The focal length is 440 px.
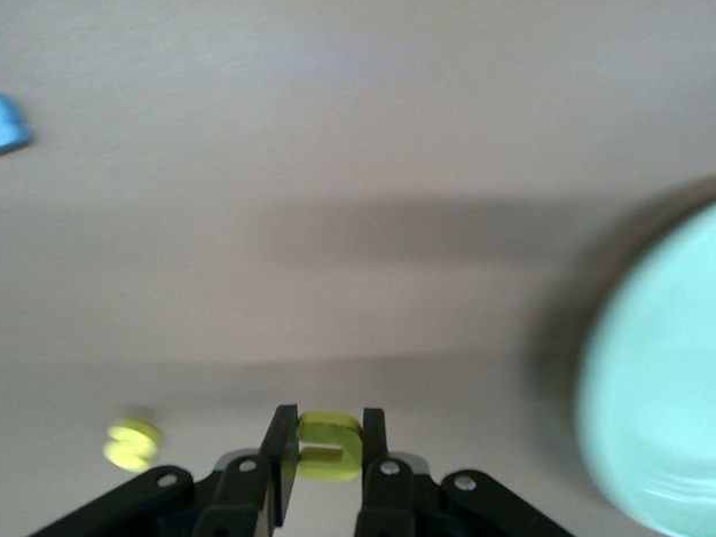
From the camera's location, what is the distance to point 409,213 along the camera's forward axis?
7.90 inches

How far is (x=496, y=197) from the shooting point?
0.652ft

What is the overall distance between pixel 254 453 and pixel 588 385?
171mm

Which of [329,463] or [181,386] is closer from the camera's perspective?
[329,463]

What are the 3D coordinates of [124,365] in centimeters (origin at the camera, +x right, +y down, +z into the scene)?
(-11.6, 4.8, 21.9)

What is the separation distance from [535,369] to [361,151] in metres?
0.138

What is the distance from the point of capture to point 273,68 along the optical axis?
18.3 cm

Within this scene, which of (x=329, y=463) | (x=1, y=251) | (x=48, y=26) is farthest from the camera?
(x=1, y=251)

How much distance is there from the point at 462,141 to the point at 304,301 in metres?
0.102

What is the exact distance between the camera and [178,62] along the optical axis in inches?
7.17

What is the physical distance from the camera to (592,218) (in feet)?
0.660

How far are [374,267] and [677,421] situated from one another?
0.179m

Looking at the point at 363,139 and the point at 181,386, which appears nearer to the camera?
the point at 363,139

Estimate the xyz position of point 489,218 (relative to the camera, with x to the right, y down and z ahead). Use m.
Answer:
(0.060, -0.023, 0.201)

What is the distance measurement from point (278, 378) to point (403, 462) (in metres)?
0.116

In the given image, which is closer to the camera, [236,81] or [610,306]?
[236,81]

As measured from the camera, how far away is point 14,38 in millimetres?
179

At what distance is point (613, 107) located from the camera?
18.9cm

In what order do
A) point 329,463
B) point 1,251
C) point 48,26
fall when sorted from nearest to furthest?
point 329,463 → point 48,26 → point 1,251

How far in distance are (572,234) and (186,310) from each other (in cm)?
18.5

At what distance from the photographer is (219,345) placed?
21.6 cm

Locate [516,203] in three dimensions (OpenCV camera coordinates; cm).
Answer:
(7.1, -2.9, 20.0)

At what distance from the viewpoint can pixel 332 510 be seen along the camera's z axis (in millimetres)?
245
